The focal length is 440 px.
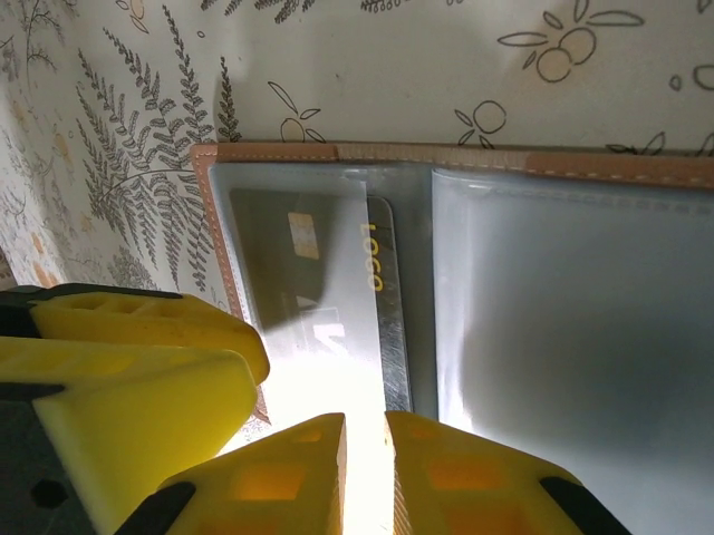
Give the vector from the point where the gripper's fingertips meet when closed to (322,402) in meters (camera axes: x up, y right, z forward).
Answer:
(-0.007, -0.013, 0.043)

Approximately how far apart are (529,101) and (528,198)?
1.6 centimetres

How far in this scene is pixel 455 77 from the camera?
3.03 inches

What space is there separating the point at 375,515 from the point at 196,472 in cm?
10.6

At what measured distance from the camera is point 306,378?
137mm

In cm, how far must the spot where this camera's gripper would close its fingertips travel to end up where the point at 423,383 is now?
1.9

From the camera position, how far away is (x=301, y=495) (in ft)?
0.198

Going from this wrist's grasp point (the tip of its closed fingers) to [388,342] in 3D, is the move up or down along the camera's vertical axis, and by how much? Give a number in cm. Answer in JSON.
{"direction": "up", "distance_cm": 1.7}

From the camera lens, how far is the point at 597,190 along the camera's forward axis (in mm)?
66

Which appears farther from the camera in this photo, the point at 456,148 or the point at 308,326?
the point at 308,326

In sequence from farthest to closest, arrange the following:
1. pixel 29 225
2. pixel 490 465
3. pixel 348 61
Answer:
pixel 29 225, pixel 348 61, pixel 490 465

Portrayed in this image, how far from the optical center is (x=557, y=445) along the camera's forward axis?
8.7 cm

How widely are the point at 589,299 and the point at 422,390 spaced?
0.155ft

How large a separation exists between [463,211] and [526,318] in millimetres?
23

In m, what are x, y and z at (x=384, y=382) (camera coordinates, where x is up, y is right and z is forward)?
(-0.030, 0.006, 0.113)

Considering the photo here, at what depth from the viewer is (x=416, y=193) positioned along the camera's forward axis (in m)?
0.086

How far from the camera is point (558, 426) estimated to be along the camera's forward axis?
0.085m

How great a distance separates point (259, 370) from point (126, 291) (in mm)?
53

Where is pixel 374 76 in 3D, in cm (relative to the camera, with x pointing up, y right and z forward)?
(3.8, 0.3, 8.8)

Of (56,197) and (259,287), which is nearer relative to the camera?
(259,287)

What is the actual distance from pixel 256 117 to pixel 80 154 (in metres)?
0.146

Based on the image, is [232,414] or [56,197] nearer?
[232,414]

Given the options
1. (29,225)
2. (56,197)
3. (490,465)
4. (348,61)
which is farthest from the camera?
(29,225)

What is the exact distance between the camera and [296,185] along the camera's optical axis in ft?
0.340

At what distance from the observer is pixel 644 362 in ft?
0.231

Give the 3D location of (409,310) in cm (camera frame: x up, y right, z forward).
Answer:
(-1.0, 1.1, 9.8)

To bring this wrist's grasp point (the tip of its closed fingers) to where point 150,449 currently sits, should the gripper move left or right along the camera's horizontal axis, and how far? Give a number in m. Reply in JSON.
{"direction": "left", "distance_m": 0.043}
